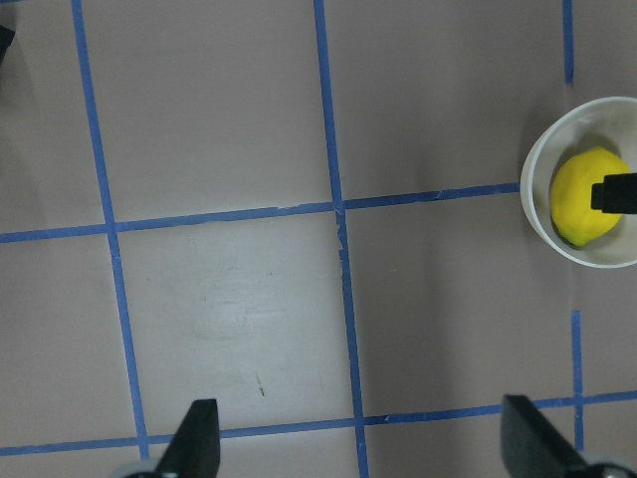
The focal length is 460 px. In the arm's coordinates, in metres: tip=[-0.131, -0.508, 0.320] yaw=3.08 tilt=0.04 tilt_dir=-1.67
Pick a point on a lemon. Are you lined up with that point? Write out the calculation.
Lemon: pixel (580, 224)
Spot straight below the gripper: (335, 271)
Gap right in the picture ≈ 0.228 m
Gap up in the picture ≈ 0.045 m
Picture right, in the arm's axes = (cos(yaw), sin(yaw)) = (cos(3.08), sin(3.08)) = (-0.998, 0.062)
Picture up, in the arm's axes = (-sin(yaw), cos(yaw)) = (-0.062, -0.998)
Move = gap right × picture right + gap up × picture up = 0.228 × (-0.998, 0.062) + 0.045 × (-0.062, -0.998) = (-0.230, -0.031) m
Goal = tip + move = (-0.131, -0.508) + (-0.230, -0.031) = (-0.361, -0.539) m
Distance to move = √((-0.230)² + (-0.031)²) = 0.232 m
Lined up (within 0.02 m)? 0.232 ≥ 0.02, so no
